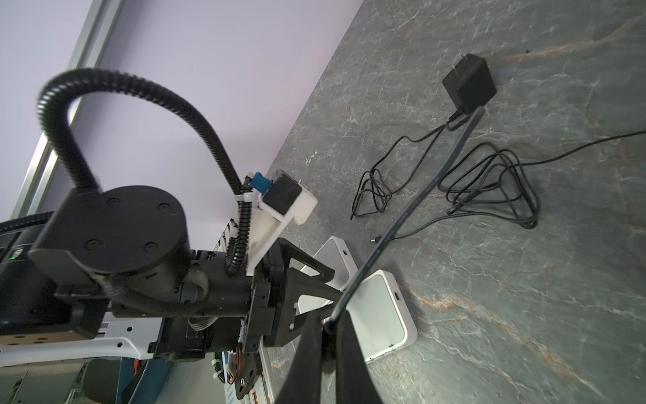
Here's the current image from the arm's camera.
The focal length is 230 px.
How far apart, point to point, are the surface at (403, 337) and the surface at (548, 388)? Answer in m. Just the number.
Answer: 0.101
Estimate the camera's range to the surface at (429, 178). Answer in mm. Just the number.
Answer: 274
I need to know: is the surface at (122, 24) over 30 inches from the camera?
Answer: no
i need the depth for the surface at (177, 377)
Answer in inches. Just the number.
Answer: 23.4
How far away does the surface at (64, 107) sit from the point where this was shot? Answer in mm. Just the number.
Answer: 107
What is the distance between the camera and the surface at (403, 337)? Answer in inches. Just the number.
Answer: 8.5
